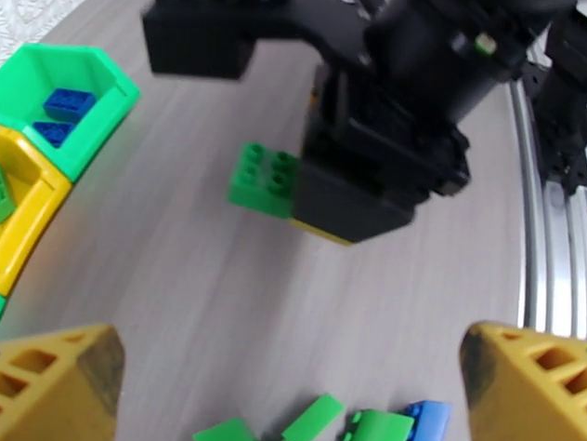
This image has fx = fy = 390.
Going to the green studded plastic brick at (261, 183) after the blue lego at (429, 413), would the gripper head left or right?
left
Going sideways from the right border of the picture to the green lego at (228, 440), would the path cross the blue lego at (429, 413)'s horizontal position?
yes
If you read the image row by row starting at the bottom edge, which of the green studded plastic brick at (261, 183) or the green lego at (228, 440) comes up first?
the green lego
